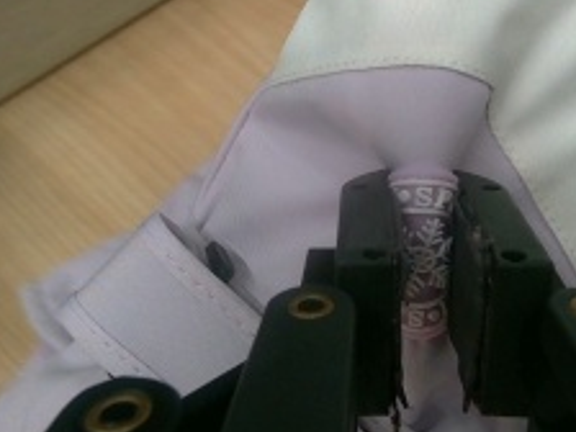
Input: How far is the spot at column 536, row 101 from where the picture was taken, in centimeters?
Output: 9.5
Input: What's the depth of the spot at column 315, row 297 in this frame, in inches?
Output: 2.8
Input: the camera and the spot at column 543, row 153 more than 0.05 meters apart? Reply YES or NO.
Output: YES
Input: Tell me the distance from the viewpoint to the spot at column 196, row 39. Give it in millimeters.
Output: 365
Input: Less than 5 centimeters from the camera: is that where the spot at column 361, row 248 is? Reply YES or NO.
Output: NO
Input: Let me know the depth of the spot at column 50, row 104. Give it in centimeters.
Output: 35.1
